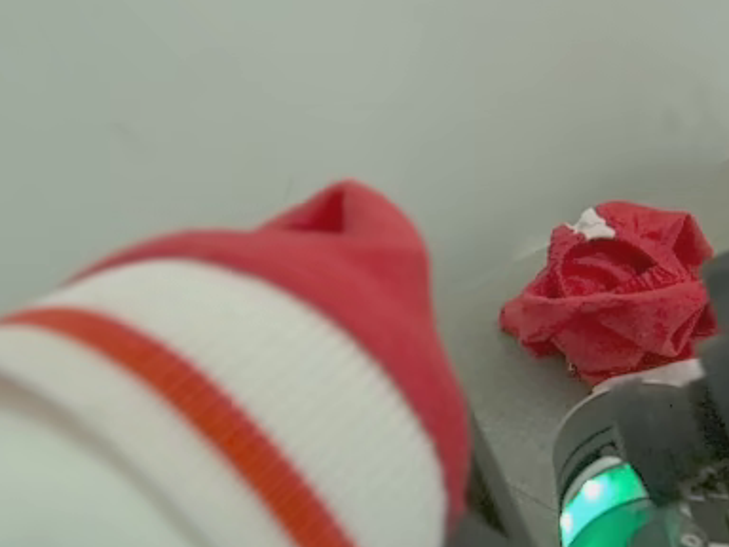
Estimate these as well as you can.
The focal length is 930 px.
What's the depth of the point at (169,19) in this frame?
approx. 70 centimeters
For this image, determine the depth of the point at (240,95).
approx. 77 centimeters
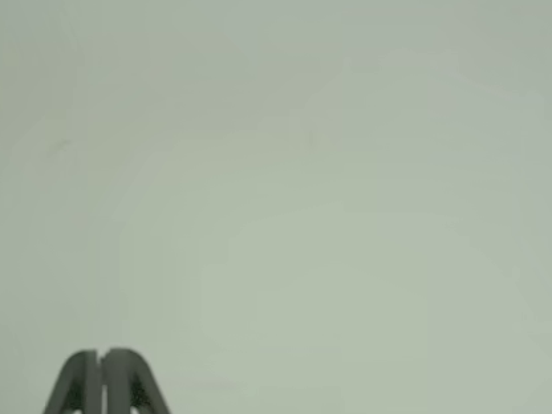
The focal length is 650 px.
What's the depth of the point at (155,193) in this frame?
approx. 66 centimeters
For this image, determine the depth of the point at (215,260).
approx. 70 centimeters
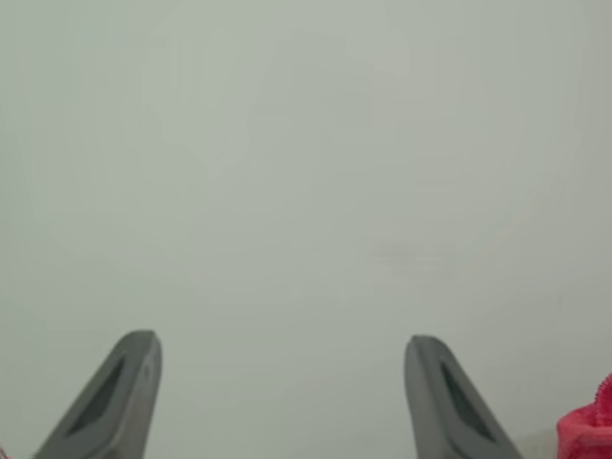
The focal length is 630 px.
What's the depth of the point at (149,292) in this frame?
approx. 67 centimeters
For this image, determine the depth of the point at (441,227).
approx. 66 centimeters
